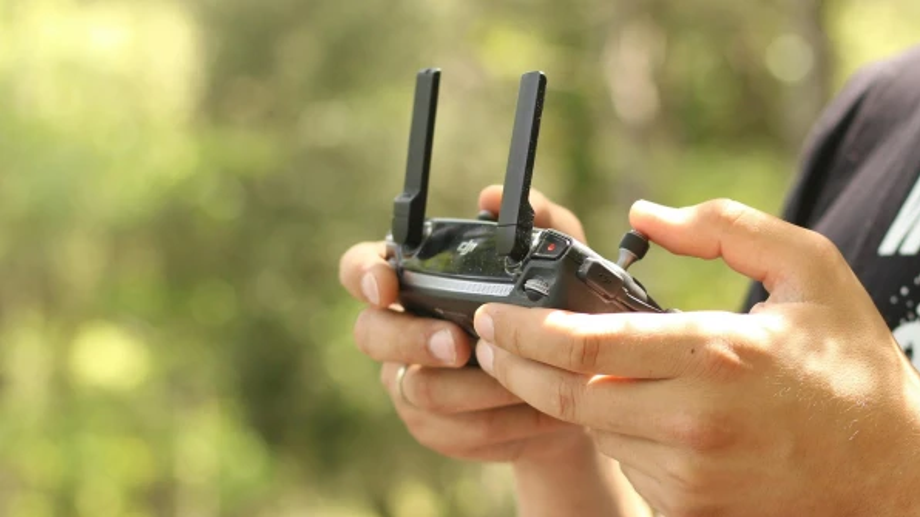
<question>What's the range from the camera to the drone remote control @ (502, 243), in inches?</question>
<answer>27.8</answer>
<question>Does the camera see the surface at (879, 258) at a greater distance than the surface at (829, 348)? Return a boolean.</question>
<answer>true</answer>
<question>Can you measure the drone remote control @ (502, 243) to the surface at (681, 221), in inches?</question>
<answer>2.7</answer>
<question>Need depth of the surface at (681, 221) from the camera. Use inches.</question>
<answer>26.9</answer>
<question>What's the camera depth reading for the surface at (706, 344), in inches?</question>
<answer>24.8</answer>
